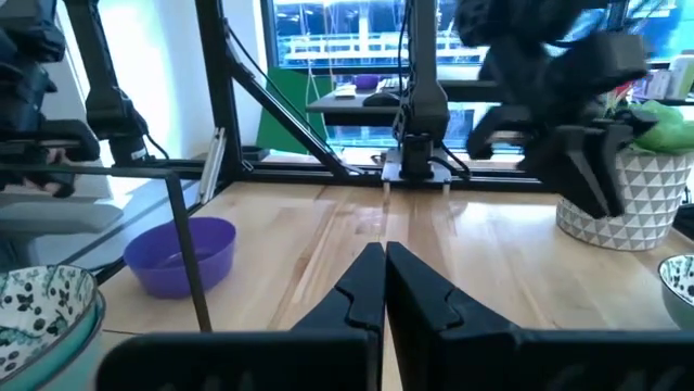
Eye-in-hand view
- How far off is point <36, 236> from whoever took this picture (inches)? Digits only.
= 24.8
- What depth would a depth sensor at the camera report for point <510, 173> (inches)? Digits only.
= 26.8
- Please compare point <410, 248> and point <230, 144> and say which is nearer to the camera.
= point <410, 248>
- What's the length of the vector from point <67, 270> to point <510, 173> (inches)? Digits only.
= 26.6
- Need depth of point <512, 238> from the camera. Give it in inches. Digits only.
= 19.2
- Q: distance between point <36, 236> and point <410, 248> (inches)? Digits only.
= 26.5
